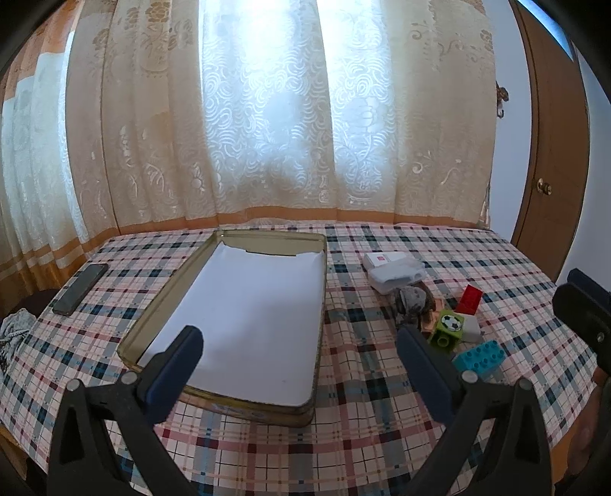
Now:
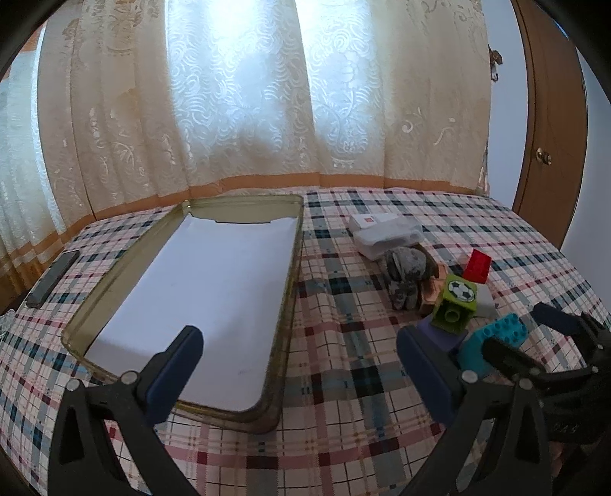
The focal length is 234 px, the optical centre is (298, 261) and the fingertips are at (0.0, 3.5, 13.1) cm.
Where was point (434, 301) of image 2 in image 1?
[431, 329]
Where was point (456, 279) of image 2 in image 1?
[449, 312]
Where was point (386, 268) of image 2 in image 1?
[394, 302]
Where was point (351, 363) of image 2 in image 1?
[365, 375]
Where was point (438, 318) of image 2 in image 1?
[432, 343]
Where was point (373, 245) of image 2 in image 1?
[384, 282]
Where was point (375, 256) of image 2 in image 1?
[385, 291]
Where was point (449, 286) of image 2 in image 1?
[442, 319]
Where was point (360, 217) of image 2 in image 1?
[373, 255]
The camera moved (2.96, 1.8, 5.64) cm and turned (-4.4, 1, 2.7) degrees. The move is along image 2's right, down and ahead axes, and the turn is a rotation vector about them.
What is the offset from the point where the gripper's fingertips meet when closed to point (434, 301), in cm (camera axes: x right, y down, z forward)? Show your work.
Same point in image 1: (431, 329)
Lens distortion: too large to triangulate
Estimated depth ≈ 19.5 cm
Right of the camera ≈ 13.1 cm
Down from the camera ≈ 3.9 cm
Offset = (right, down, depth) - fingertips = (13.1, 3.9, 19.5) - (0.0, 3.5, 13.1) = (13.1, 0.4, 6.4) cm
Between the fingers? no
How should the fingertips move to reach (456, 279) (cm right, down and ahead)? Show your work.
Same point in image 1: (449, 312)
Lens distortion: too large to triangulate
Estimated depth ≈ 17.0 cm
Right of the camera ≈ 13.8 cm
Down from the camera ≈ 1.6 cm
Offset = (right, down, depth) - fingertips = (13.8, 1.6, 17.0) - (0.0, 3.5, 13.1) = (13.8, -1.9, 3.9) cm
Between the fingers? no
